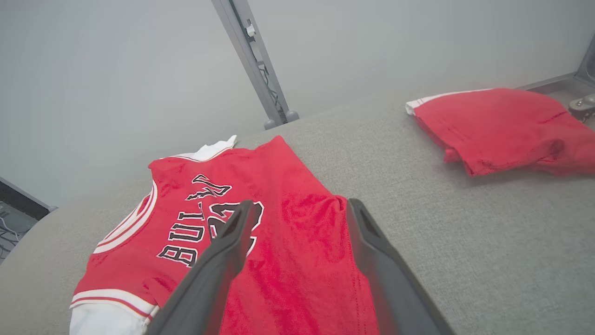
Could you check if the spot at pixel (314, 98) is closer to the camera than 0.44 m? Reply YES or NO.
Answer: NO
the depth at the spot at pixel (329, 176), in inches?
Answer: 11.6 in
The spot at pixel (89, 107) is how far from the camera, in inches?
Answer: 24.7 in
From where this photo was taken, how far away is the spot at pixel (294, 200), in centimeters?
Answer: 24.6 cm
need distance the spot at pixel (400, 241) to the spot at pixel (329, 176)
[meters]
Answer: 0.115 m
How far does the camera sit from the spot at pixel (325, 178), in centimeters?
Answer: 29.2 cm
